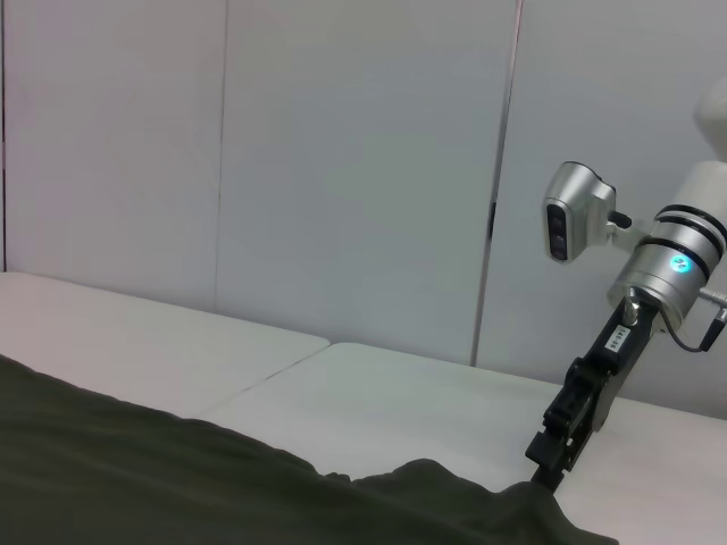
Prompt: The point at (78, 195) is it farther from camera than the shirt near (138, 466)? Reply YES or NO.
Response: YES

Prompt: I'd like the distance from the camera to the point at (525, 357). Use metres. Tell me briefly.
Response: About 0.779 m.

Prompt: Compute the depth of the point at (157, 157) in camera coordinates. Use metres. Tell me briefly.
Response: I'd say 0.938 m.

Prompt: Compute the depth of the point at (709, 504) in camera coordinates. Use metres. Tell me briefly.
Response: The point at (709, 504) sits about 0.519 m away.

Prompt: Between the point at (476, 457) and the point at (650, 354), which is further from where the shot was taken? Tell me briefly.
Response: the point at (650, 354)

